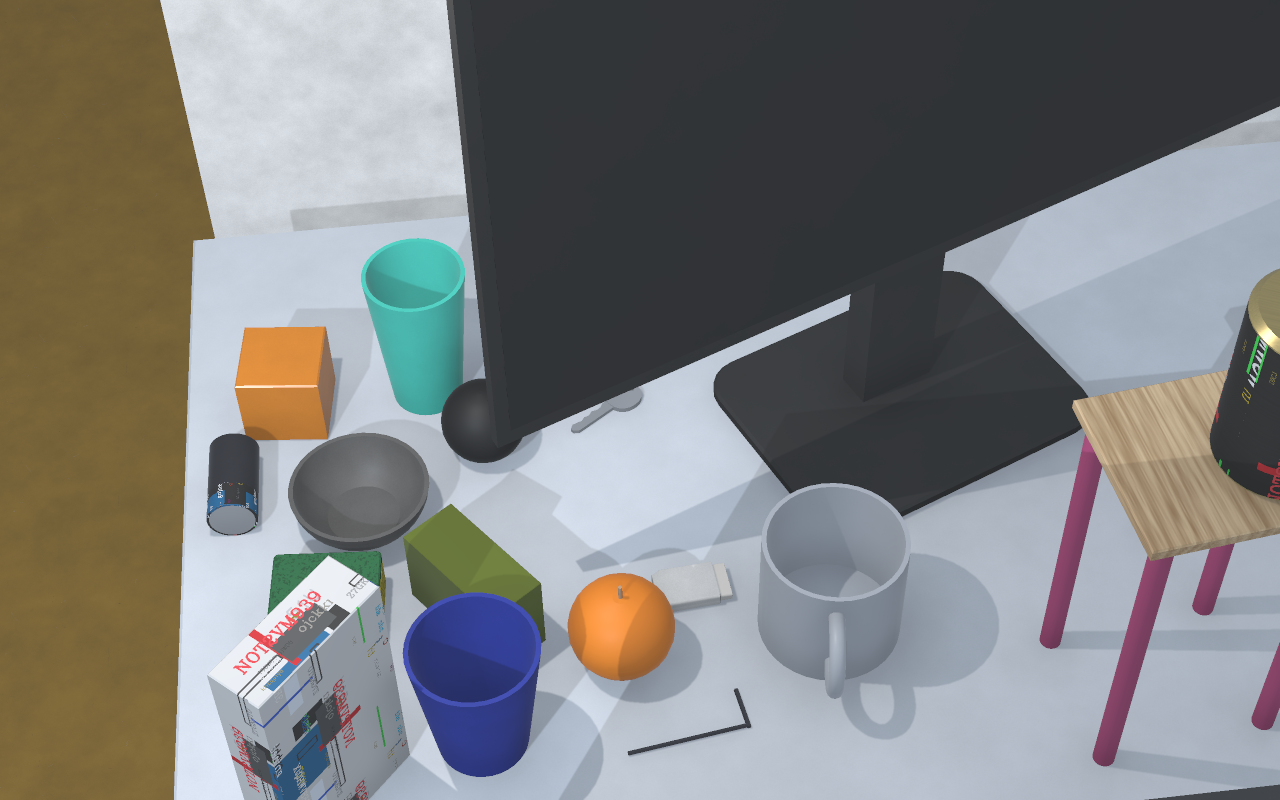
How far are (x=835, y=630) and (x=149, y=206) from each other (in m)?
1.92

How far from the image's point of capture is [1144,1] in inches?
49.88

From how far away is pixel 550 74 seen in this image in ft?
3.45

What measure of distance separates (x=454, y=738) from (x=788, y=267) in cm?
34.4

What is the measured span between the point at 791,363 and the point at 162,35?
1984 millimetres

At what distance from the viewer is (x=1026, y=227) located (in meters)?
1.55

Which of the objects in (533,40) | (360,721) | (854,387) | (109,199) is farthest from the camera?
(109,199)

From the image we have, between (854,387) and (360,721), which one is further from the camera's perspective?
(854,387)

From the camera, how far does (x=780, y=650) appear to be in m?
1.28

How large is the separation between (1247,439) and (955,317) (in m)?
0.42

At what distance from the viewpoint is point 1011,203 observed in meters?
1.34

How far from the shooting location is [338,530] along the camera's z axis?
4.471 ft

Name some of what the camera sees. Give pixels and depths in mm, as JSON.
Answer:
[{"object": "cup", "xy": [475, 668], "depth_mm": 1256}, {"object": "box", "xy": [314, 694], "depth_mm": 1118}]

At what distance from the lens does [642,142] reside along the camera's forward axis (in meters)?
1.12

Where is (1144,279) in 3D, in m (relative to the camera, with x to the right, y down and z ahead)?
(0.366, -0.087, 1.511)

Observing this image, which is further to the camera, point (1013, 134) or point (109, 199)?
point (109, 199)

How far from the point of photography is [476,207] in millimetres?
1088

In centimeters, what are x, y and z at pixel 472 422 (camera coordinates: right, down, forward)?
(-11.0, 1.5, 136.4)
